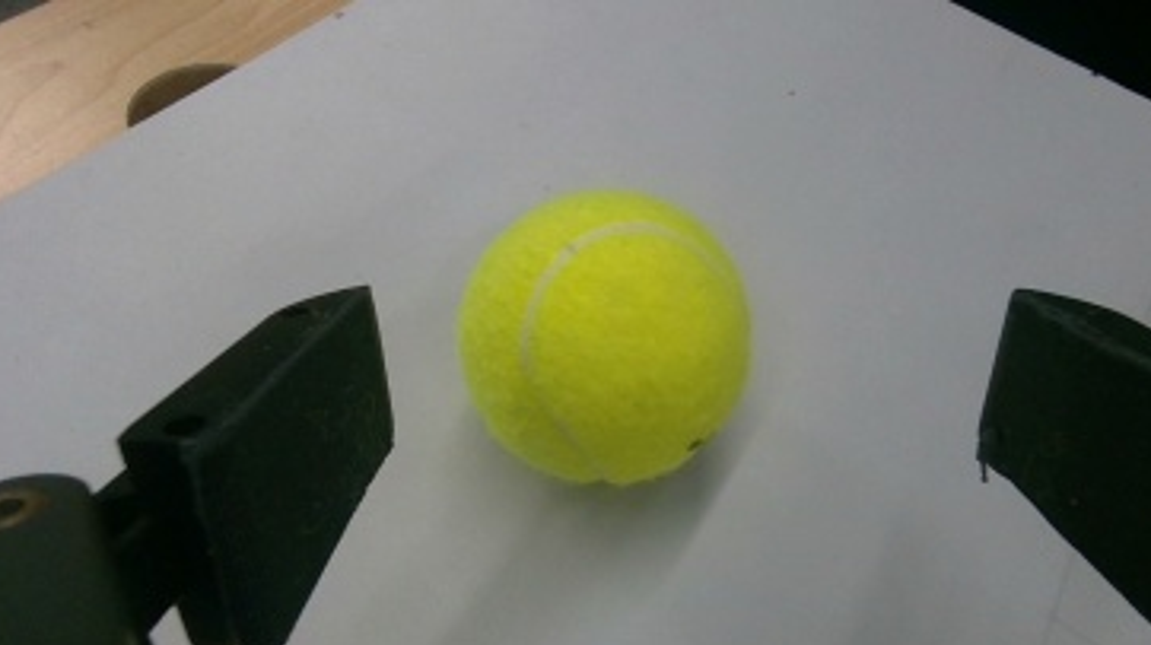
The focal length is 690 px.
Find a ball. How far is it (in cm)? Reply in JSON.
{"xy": [605, 338], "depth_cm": 12.8}
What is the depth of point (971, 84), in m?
0.288
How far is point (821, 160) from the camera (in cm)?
25.2
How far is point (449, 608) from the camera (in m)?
0.158
